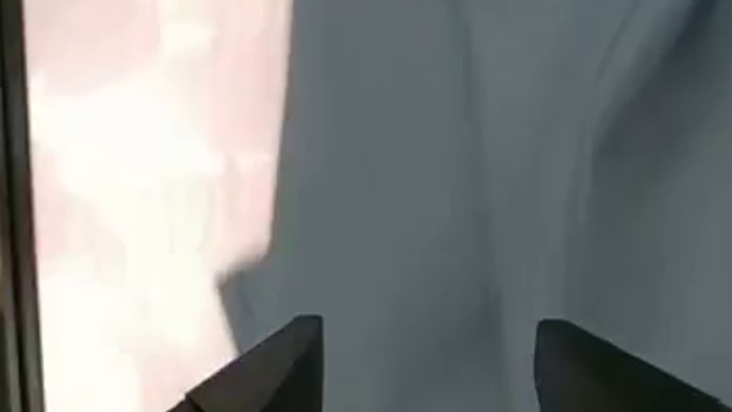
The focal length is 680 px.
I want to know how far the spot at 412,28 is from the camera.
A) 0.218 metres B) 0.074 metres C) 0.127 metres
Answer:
A)
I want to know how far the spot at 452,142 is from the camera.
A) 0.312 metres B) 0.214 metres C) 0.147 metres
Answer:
B)
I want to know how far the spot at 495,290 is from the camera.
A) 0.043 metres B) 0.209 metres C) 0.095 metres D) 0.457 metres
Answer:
B)
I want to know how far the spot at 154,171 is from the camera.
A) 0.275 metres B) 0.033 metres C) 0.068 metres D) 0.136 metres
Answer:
A)
